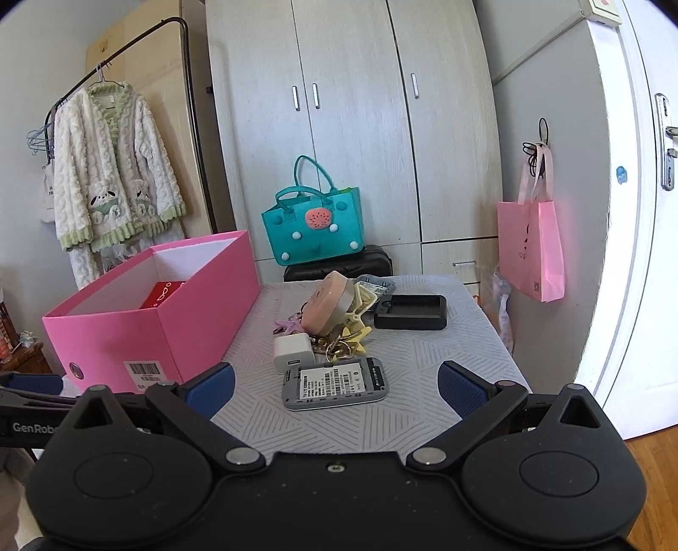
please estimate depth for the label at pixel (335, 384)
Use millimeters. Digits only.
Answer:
296
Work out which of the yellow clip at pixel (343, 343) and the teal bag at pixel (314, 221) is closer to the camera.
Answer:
yellow clip
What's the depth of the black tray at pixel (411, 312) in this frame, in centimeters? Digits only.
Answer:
40.4
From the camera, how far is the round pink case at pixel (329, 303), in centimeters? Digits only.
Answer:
36.8
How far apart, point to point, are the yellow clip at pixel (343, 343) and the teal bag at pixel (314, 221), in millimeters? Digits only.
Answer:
702
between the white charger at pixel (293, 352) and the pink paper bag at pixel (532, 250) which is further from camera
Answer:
pink paper bag
